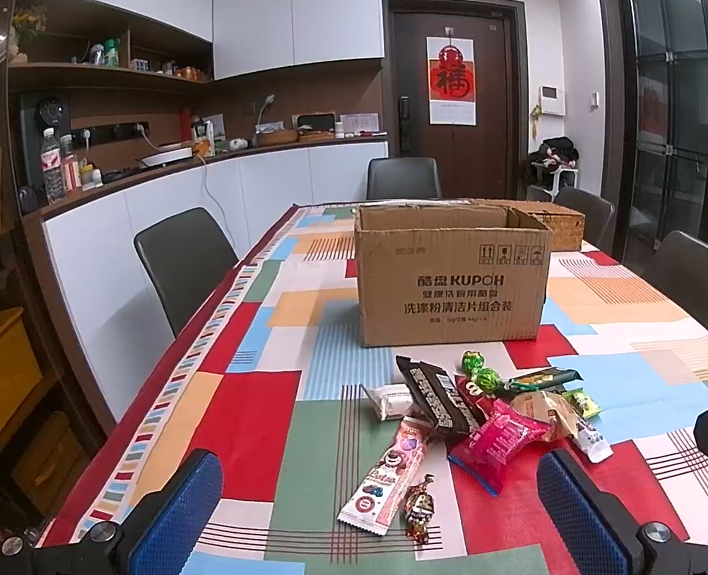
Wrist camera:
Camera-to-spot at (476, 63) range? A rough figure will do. approximately 227 cm
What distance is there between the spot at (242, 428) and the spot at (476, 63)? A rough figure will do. approximately 277 cm
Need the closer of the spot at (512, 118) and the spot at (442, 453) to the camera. the spot at (442, 453)
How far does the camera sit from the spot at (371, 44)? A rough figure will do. approximately 187 cm
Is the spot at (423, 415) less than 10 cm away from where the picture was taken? no
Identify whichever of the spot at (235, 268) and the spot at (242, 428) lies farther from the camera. the spot at (235, 268)
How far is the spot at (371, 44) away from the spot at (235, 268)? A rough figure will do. approximately 177 cm
